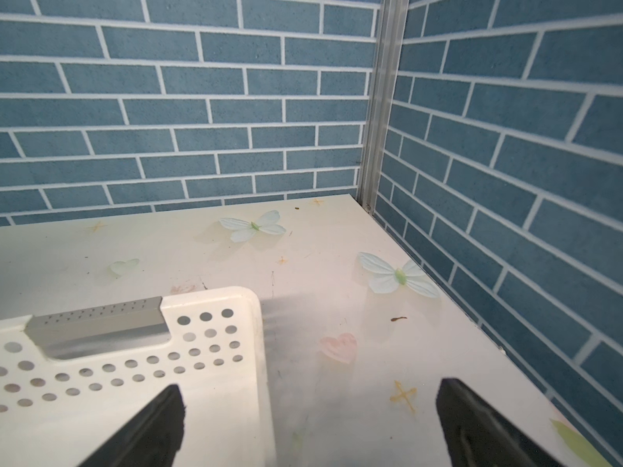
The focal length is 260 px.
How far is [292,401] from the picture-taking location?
21.3 cm

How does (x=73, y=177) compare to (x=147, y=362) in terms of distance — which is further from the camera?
(x=73, y=177)

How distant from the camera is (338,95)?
46.5 centimetres

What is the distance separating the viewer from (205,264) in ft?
1.16

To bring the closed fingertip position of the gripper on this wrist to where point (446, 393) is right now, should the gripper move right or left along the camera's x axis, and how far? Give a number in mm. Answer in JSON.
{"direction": "right", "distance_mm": 47}

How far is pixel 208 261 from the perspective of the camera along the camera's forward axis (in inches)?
14.19

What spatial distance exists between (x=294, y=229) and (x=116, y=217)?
1.031 feet

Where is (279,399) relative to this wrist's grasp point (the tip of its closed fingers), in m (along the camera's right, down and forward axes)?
(-0.025, 0.075, 0.120)

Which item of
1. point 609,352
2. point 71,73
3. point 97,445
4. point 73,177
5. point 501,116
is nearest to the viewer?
point 97,445

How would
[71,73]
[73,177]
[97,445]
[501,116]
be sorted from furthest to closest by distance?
[73,177] > [71,73] > [501,116] > [97,445]

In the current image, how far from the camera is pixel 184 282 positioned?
0.33 m

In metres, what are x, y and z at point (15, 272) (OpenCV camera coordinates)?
(-0.384, 0.047, 0.329)

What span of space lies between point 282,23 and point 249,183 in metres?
0.24

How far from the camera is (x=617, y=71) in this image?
0.22 metres

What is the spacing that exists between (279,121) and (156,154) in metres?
0.22

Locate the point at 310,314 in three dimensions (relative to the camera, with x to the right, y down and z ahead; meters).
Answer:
(-0.001, 0.085, 0.291)

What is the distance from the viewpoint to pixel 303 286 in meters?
0.33

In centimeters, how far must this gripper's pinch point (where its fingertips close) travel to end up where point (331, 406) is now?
14.3

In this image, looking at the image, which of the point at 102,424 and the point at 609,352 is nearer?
the point at 102,424

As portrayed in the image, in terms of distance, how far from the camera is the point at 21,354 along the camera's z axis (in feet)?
0.56

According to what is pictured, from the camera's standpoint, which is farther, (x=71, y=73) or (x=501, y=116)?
(x=71, y=73)

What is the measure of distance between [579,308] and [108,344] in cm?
40.3

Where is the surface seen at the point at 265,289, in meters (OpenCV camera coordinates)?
(-0.057, 0.066, 0.321)

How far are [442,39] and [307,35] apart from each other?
0.20 meters

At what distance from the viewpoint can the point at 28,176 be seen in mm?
420

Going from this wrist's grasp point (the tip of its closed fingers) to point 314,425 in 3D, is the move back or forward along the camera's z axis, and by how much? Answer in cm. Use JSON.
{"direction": "forward", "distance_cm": 10.5}

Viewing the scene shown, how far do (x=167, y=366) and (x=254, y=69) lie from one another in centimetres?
40.5
